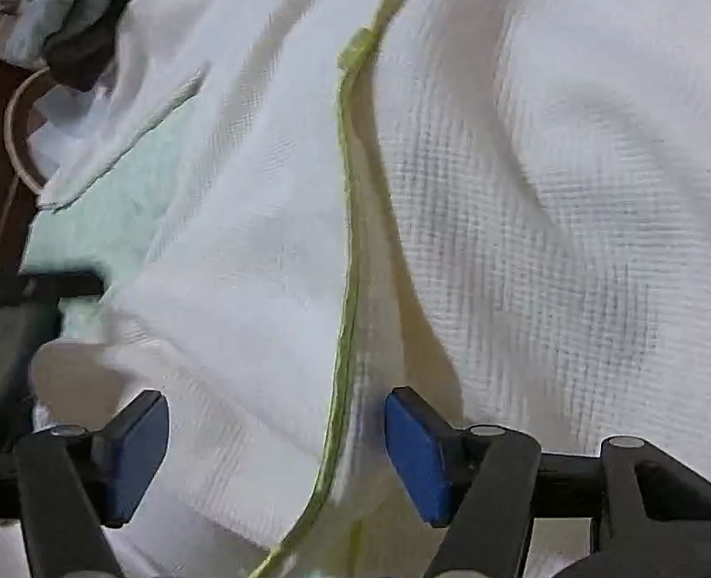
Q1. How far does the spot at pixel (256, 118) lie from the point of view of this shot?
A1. Roughly 32.3 cm

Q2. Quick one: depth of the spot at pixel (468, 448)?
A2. Roughly 10.2 cm

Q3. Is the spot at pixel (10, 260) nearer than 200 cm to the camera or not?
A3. Yes

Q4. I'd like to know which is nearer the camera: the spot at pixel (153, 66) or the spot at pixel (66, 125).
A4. The spot at pixel (153, 66)

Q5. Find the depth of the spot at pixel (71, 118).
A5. Roughly 98.1 cm

